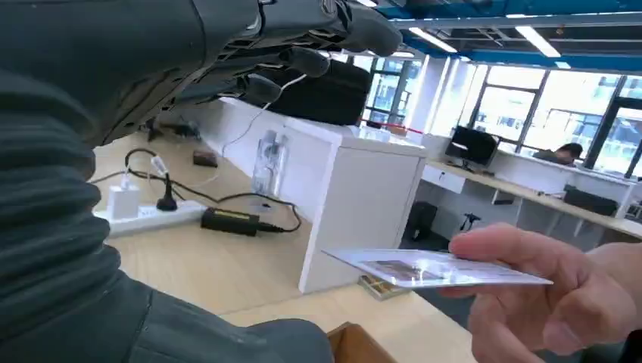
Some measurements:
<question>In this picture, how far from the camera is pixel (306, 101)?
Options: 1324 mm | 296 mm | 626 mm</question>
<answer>626 mm</answer>
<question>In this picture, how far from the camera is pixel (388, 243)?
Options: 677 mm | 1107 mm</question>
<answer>677 mm</answer>
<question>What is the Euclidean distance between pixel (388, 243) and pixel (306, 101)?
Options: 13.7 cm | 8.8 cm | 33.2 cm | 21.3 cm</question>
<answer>33.2 cm</answer>
